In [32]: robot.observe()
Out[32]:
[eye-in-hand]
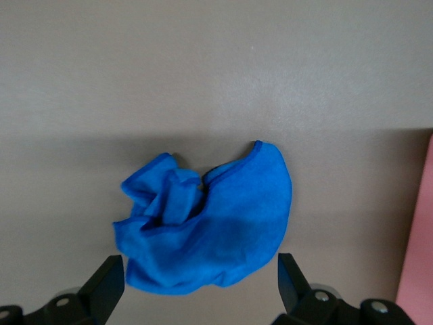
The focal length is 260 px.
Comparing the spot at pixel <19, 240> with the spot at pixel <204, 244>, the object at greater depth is the spot at pixel <19, 240>.
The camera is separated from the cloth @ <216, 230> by 22.6 cm.
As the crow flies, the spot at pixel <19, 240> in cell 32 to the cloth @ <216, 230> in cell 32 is 20.5 cm.
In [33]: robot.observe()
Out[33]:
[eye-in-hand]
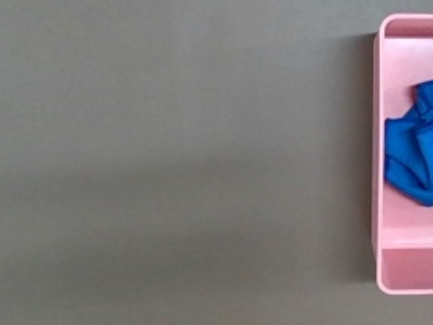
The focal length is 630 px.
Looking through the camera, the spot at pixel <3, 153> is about 66.0 cm away.
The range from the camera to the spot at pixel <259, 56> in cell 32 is 22.7 cm.
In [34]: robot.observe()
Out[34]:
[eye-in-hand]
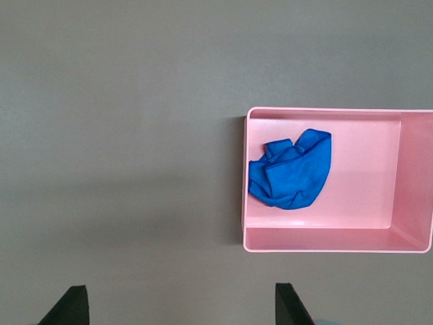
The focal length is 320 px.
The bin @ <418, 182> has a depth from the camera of 57.5 cm.
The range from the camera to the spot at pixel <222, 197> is 62.4 cm.
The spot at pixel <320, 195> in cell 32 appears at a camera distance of 24.7 cm.
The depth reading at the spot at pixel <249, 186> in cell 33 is 63.7 cm.
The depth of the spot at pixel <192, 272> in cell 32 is 21.7 cm.
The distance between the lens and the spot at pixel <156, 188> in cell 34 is 61.5 cm.
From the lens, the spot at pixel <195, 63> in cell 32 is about 23.0 cm away.
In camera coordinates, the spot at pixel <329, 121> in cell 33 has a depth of 61.8 cm.
